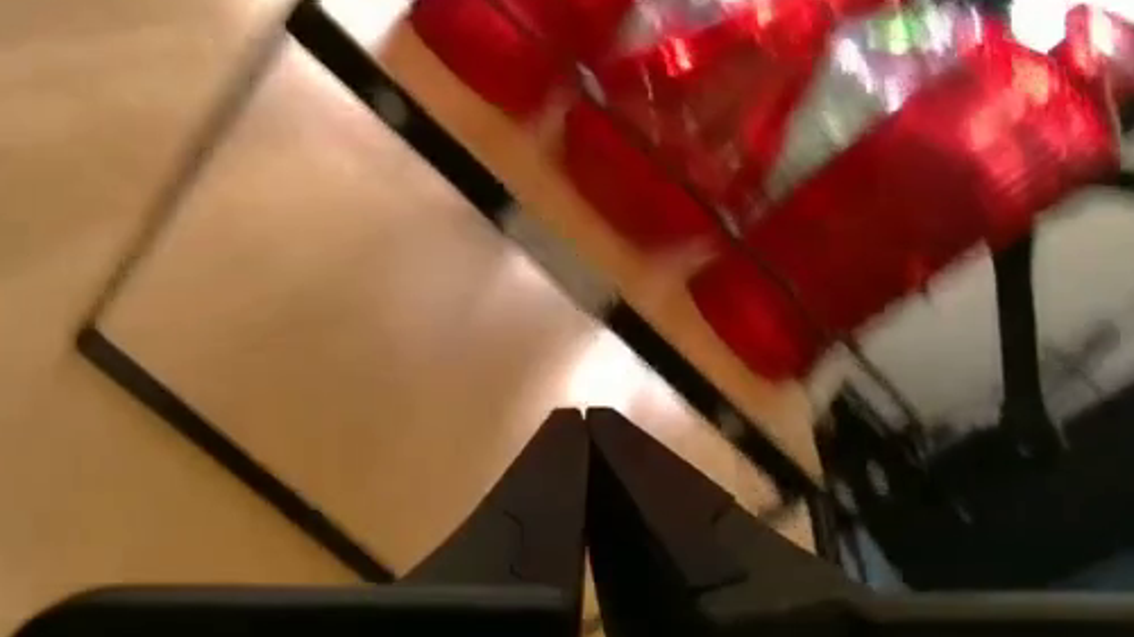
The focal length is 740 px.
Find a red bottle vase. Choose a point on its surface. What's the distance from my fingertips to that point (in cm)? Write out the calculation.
Where the fingertips would meet: pixel (578, 437), depth ~ 11.0 cm
Red bottle vase: pixel (999, 139), depth ~ 20.0 cm
Forward = object depth - fingertip depth = 20.0 - 11.0 = 9.0 cm
Right of the fingertips ~ 12.4 cm
Down from the fingertips ~ -6.6 cm
Straight-line distance = sqrt(forward**2 + right**2 + down**2) = sqrt(9.0**2 + 12.4**2 + (-6.6)**2) = 16.7 cm
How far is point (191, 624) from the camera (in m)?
0.035
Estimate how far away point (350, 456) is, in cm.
30.5
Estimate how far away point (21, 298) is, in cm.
24.9
